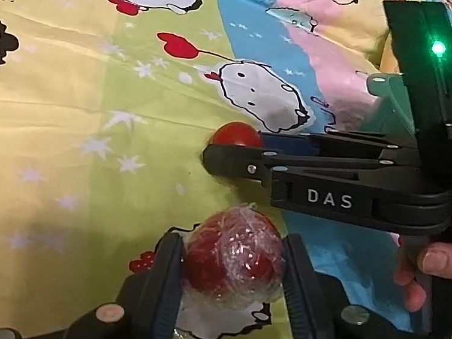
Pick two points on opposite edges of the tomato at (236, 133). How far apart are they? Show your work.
Real span ≈ 2.9 cm
Edges: (215, 132), (259, 135)
Span in the image = √((259 - 215)² + (135 - 132)²) = 44 px
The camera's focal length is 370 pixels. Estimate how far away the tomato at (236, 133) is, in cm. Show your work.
Distance from the camera = focal length × real span / span in the image = 370 × 2.9 / 44 = 24.4 cm
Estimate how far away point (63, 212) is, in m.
0.158
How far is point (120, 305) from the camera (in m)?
0.081
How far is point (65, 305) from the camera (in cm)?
12.8
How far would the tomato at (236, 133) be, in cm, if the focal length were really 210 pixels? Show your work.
Distance from the camera = focal length × real span / span in the image = 210 × 2.9 / 44 = 13.8 cm
